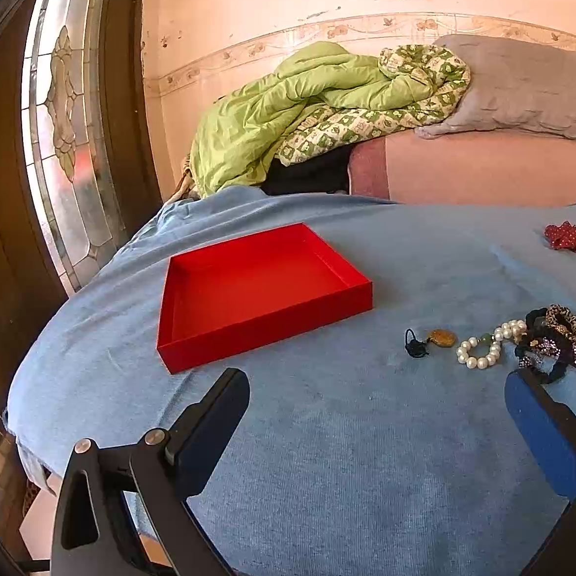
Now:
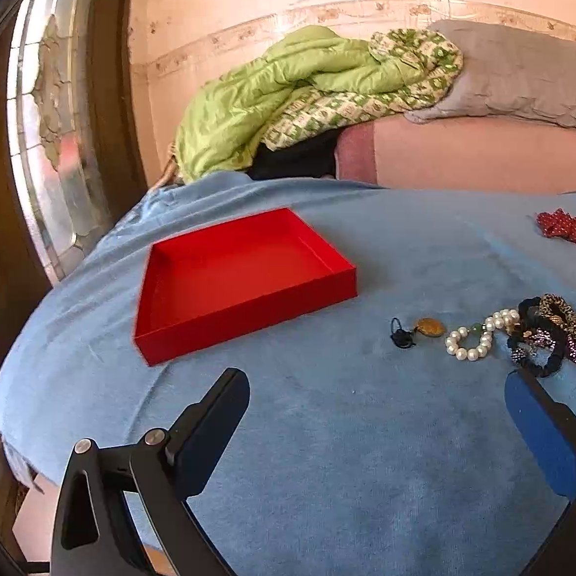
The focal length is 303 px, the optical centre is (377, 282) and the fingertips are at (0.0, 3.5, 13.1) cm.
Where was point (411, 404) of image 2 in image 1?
[423, 411]
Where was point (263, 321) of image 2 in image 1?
[283, 333]
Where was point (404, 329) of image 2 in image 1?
[417, 339]
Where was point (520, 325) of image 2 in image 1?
[527, 335]
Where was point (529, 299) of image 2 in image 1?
[536, 310]
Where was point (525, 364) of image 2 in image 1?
[531, 371]
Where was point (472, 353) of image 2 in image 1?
[481, 362]
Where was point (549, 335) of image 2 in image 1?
[555, 343]
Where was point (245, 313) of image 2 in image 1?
[265, 325]
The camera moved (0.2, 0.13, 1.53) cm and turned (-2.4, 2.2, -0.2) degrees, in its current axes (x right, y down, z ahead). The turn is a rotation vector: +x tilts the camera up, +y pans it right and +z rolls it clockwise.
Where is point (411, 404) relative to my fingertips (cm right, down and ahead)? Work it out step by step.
Match in image 1: (423, 411)
Lens distortion: small
With the camera's turn undone = (423, 411) rotated by (2.4, -2.2, 0.2) degrees = (410, 396)
Parallax in y = 396 − 404 = -8 px, too small to triangulate
Depth ≈ 20.3 cm
Right of the camera ≈ 2.4 cm
Down from the camera ≈ 8.7 cm
From the fingertips = (right, down, depth) − fingertips = (2.4, 8.7, 20.3) − (0.0, 3.5, 13.1) = (2.4, 5.2, 7.2) cm
Between the fingers? no
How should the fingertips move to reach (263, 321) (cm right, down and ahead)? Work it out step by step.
Match in image 1: (283, 333)
Lens distortion: small
With the camera's turn undone = (283, 333) rotated by (2.4, -2.2, 0.2) degrees = (271, 320)
Parallax in x = 271 − 263 = 8 px, too small to triangulate
Depth ≈ 27.3 cm
Right of the camera ≈ -10.9 cm
Down from the camera ≈ 3.7 cm
From the fingertips = (right, down, depth) − fingertips = (-10.9, 3.7, 27.3) − (0.0, 3.5, 13.1) = (-10.9, 0.2, 14.2) cm
Between the fingers? no
